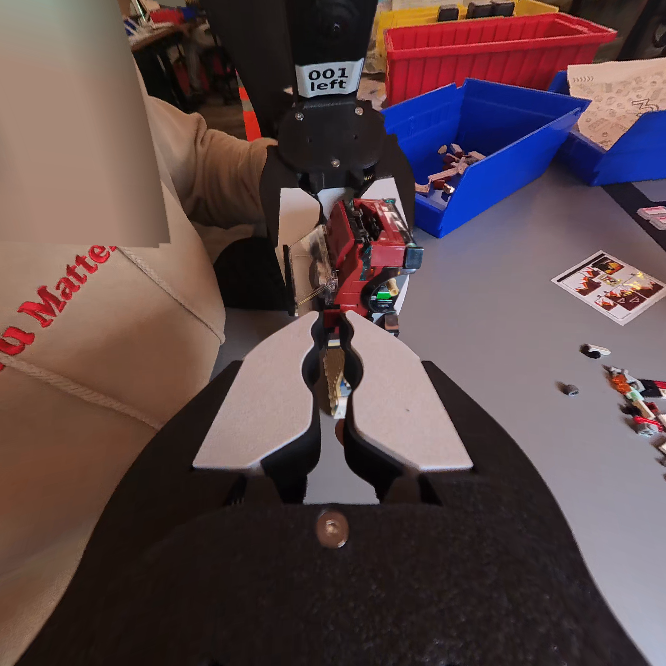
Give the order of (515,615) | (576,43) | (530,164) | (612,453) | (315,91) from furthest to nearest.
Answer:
(576,43)
(530,164)
(612,453)
(315,91)
(515,615)

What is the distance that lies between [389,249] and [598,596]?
0.115 meters

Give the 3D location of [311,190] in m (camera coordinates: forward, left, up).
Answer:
(0.192, 0.015, 0.098)

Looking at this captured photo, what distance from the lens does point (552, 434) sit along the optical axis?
238 mm

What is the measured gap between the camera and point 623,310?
1.006ft

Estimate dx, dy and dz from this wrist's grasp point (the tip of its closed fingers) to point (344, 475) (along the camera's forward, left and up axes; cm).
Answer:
(8.7, -1.0, -12.6)

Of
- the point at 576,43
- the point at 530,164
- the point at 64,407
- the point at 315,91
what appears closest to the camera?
the point at 64,407

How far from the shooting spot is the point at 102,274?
18.9 cm

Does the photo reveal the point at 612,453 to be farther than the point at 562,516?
Yes

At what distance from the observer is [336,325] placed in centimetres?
14.1

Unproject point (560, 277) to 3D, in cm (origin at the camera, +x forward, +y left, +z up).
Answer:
(34.2, -27.8, 6.8)

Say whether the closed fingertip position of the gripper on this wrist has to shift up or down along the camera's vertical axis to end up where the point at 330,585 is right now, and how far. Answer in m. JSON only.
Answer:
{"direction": "down", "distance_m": 0.047}

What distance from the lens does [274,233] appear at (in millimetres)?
179

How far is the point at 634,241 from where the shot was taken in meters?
0.369

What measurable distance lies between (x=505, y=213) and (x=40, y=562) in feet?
1.940

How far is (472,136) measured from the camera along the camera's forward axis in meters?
0.539

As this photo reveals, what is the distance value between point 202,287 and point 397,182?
0.678 feet

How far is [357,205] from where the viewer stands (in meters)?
0.144

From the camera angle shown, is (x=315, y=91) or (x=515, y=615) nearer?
(x=515, y=615)

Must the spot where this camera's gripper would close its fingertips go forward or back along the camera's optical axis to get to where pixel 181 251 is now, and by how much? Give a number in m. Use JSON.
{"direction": "forward", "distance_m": 0.115}

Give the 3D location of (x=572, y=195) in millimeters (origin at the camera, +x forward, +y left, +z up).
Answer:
(441, -377, 217)

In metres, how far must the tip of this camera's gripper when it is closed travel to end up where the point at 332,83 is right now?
0.151

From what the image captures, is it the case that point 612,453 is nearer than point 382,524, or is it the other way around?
point 382,524

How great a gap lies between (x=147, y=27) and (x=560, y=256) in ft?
14.047

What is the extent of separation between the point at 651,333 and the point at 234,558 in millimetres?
422

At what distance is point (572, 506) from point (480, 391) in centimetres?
10.1

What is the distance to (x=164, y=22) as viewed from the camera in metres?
2.883
